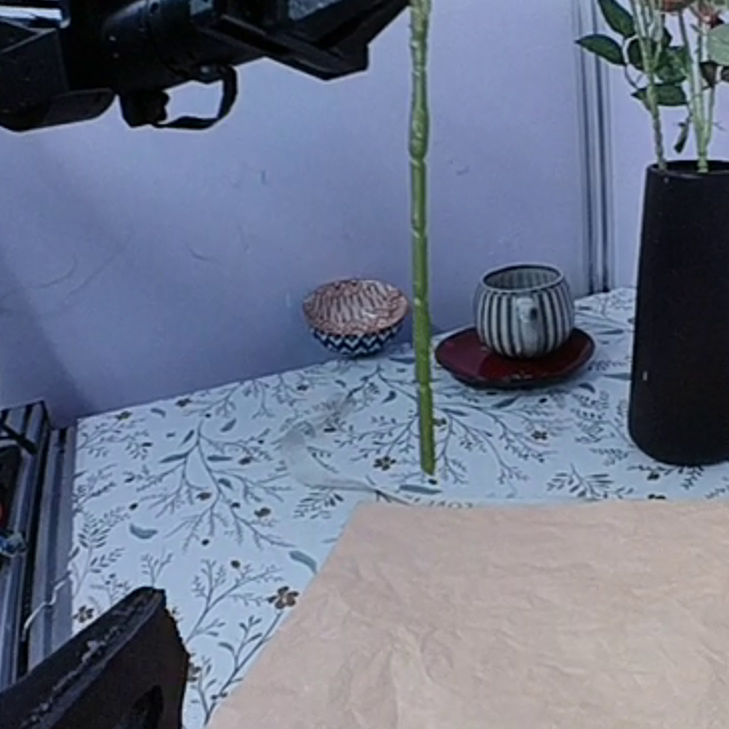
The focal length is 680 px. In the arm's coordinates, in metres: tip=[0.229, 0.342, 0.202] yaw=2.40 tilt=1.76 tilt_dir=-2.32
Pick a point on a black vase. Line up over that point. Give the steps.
Black vase: pixel (695, 299)
Going straight down, the gripper lands: below the picture
Offset right in the picture ≈ 0.154 m
Offset up in the picture ≈ 0.342 m
Picture right, in the arm's axes = (cos(yaw), sin(yaw)) = (cos(2.40), sin(2.40)) = (-0.737, 0.675)
Picture up, in the arm's axes = (-sin(yaw), cos(yaw)) = (-0.675, -0.737)
Move = offset right × picture right + offset up × picture up = 0.154 × (-0.737, 0.675) + 0.342 × (-0.675, -0.737) = (-0.344, -0.148) m
New position = tip + move = (0.229, 0.342) + (-0.344, -0.148) = (-0.115, 0.194) m
Distance to move = √((-0.344)² + (-0.148)²) = 0.374 m
Lined up before moving (within 0.02 m)? 0.374 ≥ 0.02, so no
